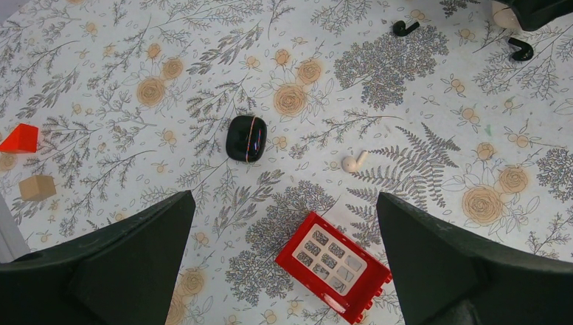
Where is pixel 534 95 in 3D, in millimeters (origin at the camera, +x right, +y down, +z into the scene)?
(266, -72, 335)

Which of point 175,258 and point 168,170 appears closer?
point 175,258

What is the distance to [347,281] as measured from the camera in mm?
336

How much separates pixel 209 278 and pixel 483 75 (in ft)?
1.249

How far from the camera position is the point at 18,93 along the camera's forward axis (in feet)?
1.441

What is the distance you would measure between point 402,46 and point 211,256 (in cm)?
32.8

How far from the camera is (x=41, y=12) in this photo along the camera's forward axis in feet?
1.488

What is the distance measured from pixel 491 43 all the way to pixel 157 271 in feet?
1.323

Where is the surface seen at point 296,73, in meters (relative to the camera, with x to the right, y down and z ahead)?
(0.012, -0.107, 0.380)

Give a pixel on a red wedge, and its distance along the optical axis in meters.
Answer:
(19,139), 0.401 meters

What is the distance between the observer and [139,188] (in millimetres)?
390

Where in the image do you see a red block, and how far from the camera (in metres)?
(332,266), 0.340 metres

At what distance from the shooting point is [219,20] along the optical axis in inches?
16.00

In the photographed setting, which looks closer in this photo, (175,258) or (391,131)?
(175,258)

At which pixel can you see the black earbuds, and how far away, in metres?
[405,28], 0.361 metres

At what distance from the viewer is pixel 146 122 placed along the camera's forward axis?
1.317 feet

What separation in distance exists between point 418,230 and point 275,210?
26.6 cm

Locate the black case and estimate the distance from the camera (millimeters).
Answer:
(246, 138), 353 millimeters

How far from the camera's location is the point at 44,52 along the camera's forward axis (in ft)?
1.452

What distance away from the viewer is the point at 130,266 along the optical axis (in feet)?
0.298

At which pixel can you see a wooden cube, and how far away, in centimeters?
(37, 187), 38.6 centimeters

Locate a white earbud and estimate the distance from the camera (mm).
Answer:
(354, 161), 345 mm

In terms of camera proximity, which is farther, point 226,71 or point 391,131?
point 226,71
